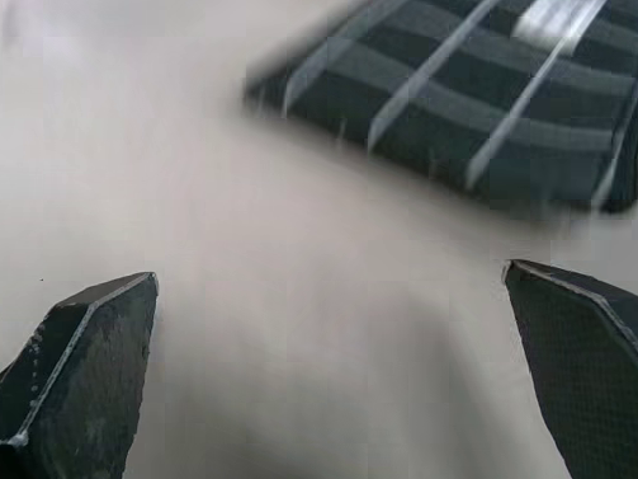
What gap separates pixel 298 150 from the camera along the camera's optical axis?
156 mm

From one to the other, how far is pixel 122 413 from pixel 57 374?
2.1cm

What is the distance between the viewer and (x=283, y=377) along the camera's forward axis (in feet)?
0.35

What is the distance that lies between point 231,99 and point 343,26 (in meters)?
0.07

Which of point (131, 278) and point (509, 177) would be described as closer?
point (131, 278)

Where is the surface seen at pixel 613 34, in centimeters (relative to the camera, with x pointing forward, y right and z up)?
(21.5, 12.0, 8.4)

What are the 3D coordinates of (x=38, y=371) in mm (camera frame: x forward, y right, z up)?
(59, -35, -16)

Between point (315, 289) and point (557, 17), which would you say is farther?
point (557, 17)

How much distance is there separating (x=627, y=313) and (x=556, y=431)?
26 millimetres

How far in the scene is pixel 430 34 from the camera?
206 mm

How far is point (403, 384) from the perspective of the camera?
0.357 ft

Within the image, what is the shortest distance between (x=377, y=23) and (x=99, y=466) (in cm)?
19.3

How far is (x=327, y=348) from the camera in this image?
0.370 feet

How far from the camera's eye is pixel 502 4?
9.01 inches

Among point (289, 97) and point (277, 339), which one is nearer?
point (277, 339)

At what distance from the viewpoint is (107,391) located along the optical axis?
0.07 m

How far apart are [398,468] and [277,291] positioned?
0.05 meters

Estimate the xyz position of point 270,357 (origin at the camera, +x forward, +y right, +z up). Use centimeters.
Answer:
(11.0, -1.1, -2.6)

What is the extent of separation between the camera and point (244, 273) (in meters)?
0.12

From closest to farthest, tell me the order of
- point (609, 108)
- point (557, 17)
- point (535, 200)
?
point (535, 200) → point (609, 108) → point (557, 17)

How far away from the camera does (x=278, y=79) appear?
0.581 feet

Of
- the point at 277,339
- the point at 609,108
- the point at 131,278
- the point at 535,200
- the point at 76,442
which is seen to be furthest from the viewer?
the point at 609,108
